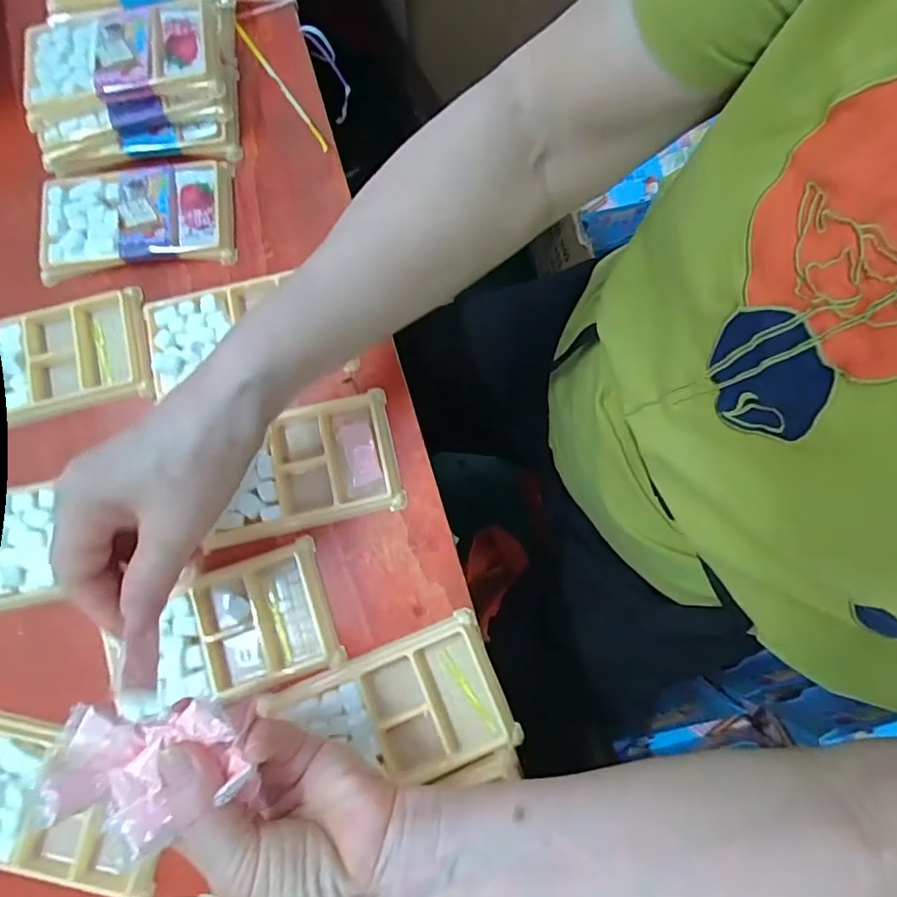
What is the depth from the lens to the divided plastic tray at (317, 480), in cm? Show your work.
Edges: (204, 543), (406, 497)
Real span across the line of sight ~ 13.3 cm
Span in the image = sqrt((406 - 204)**2 + (543 - 497)**2) = 207 px
Focal length ~ 520 px
Distance from the camera = focal length * real span / span in the image = 520 * 13.3 / 207 = 33.4 cm
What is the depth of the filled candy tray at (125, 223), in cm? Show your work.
Edges: (39, 233), (234, 209)
Real span across the line of sight ~ 13.9 cm
Span in the image = sqrt((234 - 39)**2 + (233 - 209)**2) = 196 px
Distance from the camera = focal length * real span / span in the image = 520 * 13.9 / 196 = 36.9 cm
